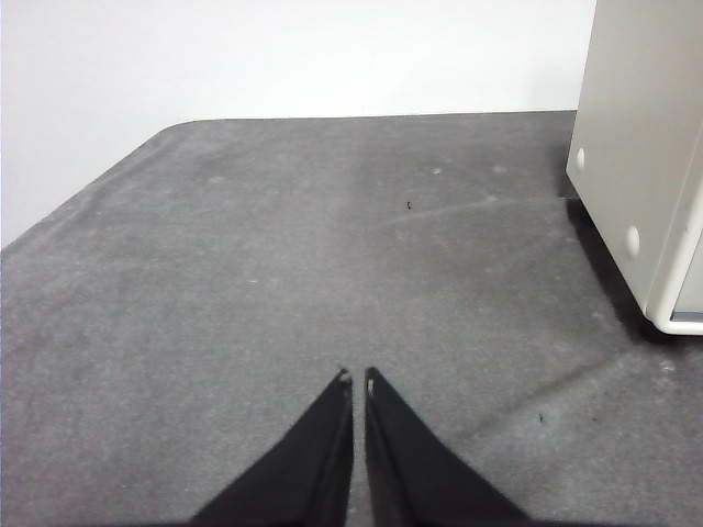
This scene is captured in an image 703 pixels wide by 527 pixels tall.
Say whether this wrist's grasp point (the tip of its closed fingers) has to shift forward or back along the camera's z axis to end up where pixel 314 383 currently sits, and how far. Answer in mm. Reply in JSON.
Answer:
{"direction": "forward", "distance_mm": 157}

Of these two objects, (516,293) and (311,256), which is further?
(311,256)

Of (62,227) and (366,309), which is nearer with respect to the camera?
(366,309)

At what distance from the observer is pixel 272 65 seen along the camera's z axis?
2.190 feet

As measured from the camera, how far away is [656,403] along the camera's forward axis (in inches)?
10.07

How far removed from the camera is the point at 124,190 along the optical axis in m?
0.527

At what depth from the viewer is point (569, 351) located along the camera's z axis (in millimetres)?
290

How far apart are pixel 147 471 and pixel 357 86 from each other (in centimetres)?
55.9

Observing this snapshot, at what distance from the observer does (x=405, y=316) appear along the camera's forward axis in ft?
1.064

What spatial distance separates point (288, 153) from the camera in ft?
1.938

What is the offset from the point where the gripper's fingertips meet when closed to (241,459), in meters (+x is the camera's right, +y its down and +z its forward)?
(-0.058, 0.065, 0.118)

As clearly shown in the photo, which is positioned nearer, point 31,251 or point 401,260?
point 401,260

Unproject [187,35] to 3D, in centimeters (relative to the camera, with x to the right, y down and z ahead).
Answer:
(-22.6, -29.9, 65.6)

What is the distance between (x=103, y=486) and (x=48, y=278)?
0.721 ft

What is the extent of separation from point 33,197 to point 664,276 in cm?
88.5

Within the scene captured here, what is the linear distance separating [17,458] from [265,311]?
15.4 centimetres

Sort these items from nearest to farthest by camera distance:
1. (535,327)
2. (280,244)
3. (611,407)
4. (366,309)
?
1. (611,407)
2. (535,327)
3. (366,309)
4. (280,244)

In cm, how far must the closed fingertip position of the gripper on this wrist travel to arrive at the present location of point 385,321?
20.0

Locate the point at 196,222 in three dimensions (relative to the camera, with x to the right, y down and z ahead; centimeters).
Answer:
(-14.9, -3.8, 45.5)

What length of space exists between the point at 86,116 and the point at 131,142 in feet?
0.225

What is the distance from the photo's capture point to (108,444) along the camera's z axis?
25.4 centimetres

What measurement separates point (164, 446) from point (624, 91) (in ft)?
1.073

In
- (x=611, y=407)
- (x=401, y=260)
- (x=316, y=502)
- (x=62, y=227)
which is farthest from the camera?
(x=62, y=227)

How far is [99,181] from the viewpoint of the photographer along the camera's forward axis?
1.814ft

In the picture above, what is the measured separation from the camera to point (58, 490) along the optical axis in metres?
0.234

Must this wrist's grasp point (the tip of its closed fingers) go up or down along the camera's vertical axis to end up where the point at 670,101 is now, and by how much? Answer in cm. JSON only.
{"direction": "up", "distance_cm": 10.9}

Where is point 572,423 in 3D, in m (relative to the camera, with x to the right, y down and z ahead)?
(0.105, 0.079, 0.248)
